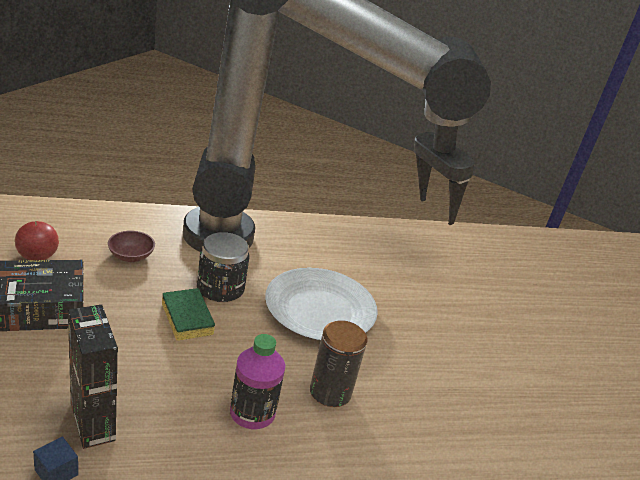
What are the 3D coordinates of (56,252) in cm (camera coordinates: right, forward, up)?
(-47.0, 123.2, -2.2)

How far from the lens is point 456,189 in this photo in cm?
123.9

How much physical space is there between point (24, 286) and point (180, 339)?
0.823ft

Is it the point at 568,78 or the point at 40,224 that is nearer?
the point at 40,224

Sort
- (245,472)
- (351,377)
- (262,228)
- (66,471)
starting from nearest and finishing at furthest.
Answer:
(66,471), (245,472), (351,377), (262,228)

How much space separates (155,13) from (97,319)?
13.471 feet

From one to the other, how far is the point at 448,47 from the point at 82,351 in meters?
0.74

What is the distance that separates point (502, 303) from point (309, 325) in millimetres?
408

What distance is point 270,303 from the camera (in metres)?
1.19

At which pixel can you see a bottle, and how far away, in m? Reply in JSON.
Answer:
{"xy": [257, 384], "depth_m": 0.932}

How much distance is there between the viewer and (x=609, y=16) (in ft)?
10.74

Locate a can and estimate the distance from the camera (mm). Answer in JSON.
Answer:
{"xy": [338, 363], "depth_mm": 988}

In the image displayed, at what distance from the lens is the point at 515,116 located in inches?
145.22

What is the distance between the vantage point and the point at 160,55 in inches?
182.15

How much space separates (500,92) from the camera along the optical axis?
12.056ft

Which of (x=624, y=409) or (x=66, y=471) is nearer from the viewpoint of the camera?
(x=66, y=471)

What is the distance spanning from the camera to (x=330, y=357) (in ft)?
3.25

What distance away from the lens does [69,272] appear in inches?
43.63

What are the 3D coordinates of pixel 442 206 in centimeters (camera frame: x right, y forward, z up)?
(63.3, 356.9, 17.3)
